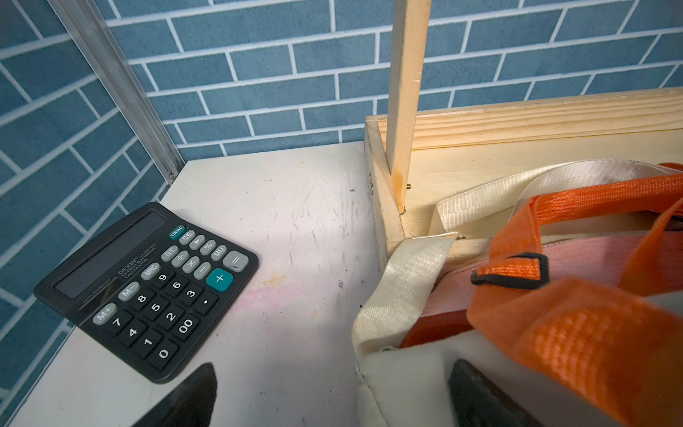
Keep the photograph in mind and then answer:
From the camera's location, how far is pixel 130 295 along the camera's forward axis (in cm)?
20.0

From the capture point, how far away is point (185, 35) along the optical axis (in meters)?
0.324

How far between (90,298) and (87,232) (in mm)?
160

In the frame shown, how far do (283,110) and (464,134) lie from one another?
0.884 feet

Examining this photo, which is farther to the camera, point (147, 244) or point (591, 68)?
point (591, 68)

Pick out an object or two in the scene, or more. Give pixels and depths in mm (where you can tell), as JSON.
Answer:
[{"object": "orange strap", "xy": [554, 332]}, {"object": "black calculator", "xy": [147, 288], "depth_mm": 207}]

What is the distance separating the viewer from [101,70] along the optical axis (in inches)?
12.56

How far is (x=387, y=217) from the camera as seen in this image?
197 mm

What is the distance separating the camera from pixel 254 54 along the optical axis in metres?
0.337

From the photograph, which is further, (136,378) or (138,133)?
(138,133)

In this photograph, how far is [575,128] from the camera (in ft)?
1.002

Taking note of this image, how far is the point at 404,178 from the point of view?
0.736ft

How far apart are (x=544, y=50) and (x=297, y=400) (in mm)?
505

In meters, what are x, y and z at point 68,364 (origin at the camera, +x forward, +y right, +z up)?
(0.190, -0.212, -0.101)

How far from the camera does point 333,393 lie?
161 millimetres

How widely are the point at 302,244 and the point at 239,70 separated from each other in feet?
0.895

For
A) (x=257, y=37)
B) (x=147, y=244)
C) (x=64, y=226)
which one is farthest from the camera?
(x=257, y=37)

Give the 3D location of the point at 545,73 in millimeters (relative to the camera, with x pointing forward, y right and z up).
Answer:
(362, 319, 220)
